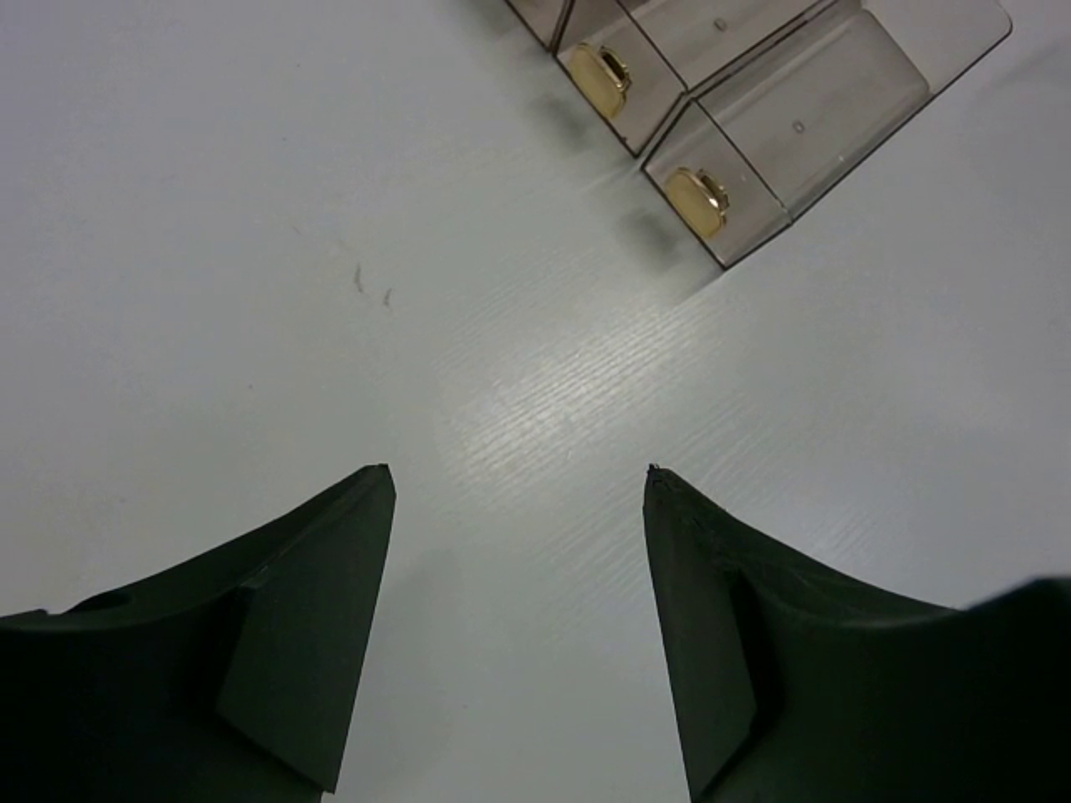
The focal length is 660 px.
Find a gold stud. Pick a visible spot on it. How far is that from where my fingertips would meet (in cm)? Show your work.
Where the fingertips would meet: pixel (511, 483), depth ≈ 14.9 cm
Gold stud: pixel (599, 74), depth ≈ 33.5 cm
Ahead = object depth - fingertip depth = 33.5 - 14.9 = 18.6 cm
Right of the fingertips ≈ 3.7 cm
Down from the fingertips ≈ -18.7 cm
Distance = sqrt(ahead^2 + right^2 + down^2) = sqrt(18.6^2 + 3.7^2 + (-18.7)^2) = 26.6 cm
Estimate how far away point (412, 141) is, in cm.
34.6
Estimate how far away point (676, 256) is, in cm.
37.1
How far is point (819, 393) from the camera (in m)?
0.38
